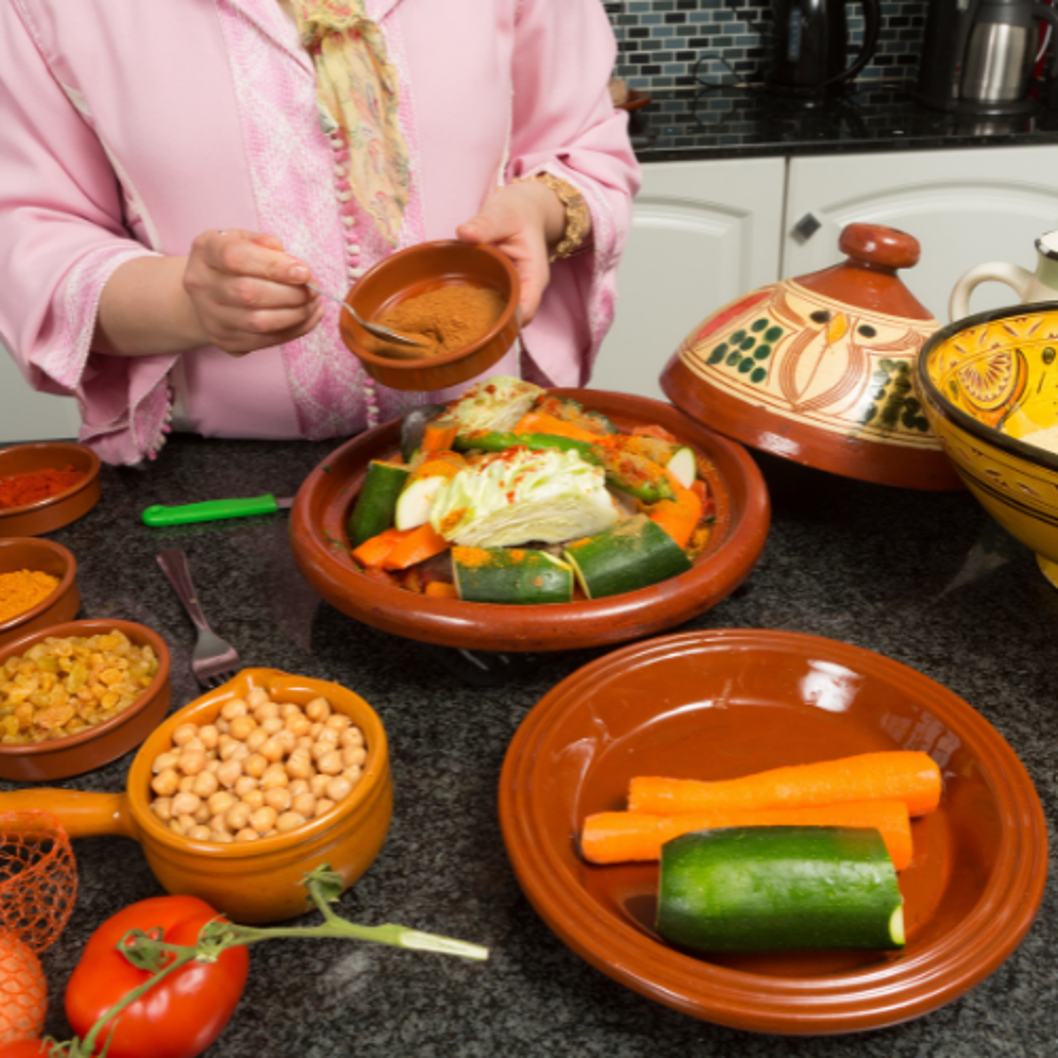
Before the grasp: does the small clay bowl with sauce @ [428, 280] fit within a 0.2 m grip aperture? Yep
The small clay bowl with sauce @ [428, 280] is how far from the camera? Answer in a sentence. From the viewpoint of this photo, the small clay bowl with sauce @ [428, 280] is 1.003 m away.
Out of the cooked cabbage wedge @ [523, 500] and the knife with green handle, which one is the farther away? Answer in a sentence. Between the cooked cabbage wedge @ [523, 500] and the knife with green handle, the greater distance from the camera belongs to the knife with green handle.
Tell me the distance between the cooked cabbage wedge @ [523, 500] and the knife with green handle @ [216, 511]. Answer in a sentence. The cooked cabbage wedge @ [523, 500] and the knife with green handle @ [216, 511] sit about 0.277 m from each other.
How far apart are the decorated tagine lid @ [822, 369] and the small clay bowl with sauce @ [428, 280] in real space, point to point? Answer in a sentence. Measured point to point, the decorated tagine lid @ [822, 369] and the small clay bowl with sauce @ [428, 280] are 0.277 m apart.
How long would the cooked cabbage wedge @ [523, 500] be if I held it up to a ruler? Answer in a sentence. The physical length of the cooked cabbage wedge @ [523, 500] comes to roughly 0.108 m.
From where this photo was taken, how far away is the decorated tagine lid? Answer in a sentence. Along the camera's viewing axis, the decorated tagine lid is 0.970 m out.
